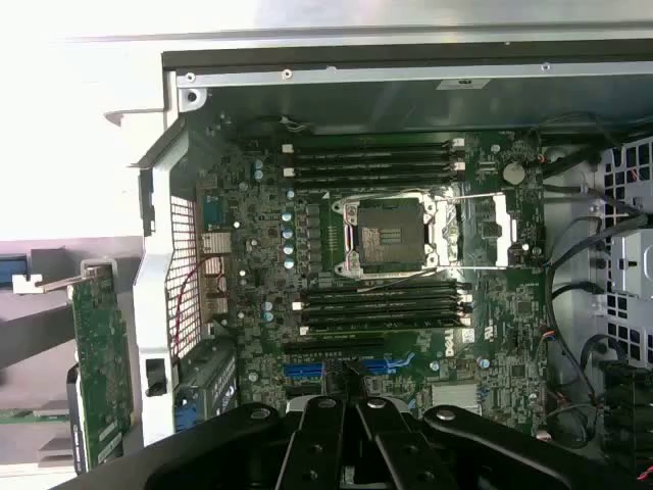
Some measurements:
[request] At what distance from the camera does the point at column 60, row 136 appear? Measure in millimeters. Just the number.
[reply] 369
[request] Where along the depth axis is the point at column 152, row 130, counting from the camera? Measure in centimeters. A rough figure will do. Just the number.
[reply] 21
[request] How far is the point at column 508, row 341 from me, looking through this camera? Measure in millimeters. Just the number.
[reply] 366
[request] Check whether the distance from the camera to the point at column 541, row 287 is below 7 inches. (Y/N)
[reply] N
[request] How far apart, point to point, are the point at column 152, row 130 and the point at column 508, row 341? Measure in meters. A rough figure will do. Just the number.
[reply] 0.34
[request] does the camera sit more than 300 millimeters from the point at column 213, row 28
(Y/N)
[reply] N
